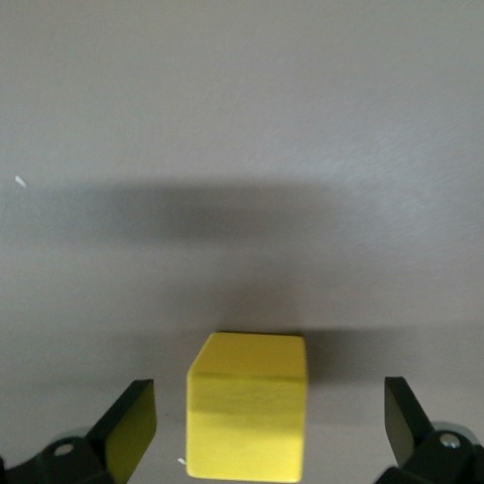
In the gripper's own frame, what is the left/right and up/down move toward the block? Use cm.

Left by 0.9 centimetres and down by 0.9 centimetres

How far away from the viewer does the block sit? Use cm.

16.3 centimetres

